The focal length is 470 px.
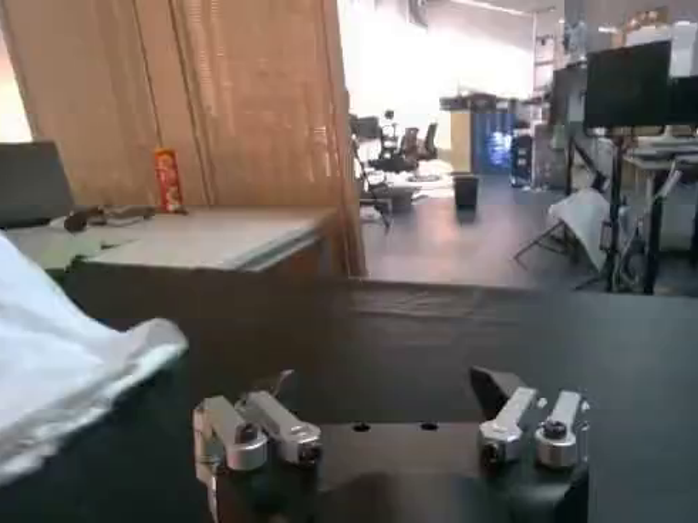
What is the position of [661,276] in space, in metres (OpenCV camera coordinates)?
(1.942, 0.092, 2.792)

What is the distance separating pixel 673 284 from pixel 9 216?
3.225 m

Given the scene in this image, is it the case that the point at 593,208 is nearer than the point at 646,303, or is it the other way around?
the point at 646,303

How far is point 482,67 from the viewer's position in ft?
21.192

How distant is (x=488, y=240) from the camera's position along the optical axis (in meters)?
3.960

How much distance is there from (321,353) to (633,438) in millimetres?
304

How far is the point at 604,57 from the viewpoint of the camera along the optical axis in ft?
6.486

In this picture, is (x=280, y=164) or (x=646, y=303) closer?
(x=646, y=303)

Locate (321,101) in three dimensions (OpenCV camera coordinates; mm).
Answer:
(-80, -476, 1388)

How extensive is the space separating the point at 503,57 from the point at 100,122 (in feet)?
19.955

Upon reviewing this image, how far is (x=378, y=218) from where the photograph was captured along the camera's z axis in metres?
5.179

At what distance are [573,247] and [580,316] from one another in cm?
315.2

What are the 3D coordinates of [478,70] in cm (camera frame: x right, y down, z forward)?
(181.7, -268.1, 646.2)

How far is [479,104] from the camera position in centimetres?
650.8

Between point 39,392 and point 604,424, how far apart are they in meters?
0.466

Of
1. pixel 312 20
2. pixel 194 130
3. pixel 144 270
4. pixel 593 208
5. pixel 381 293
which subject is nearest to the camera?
pixel 381 293

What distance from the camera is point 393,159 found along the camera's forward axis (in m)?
6.387

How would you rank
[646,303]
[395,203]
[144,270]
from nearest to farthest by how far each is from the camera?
[646,303] < [144,270] < [395,203]

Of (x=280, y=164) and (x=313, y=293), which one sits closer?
(x=313, y=293)

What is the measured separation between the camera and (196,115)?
5.280 feet

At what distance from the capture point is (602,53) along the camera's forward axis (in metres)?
1.975

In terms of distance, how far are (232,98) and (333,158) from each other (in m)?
0.430

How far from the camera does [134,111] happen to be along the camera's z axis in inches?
66.67
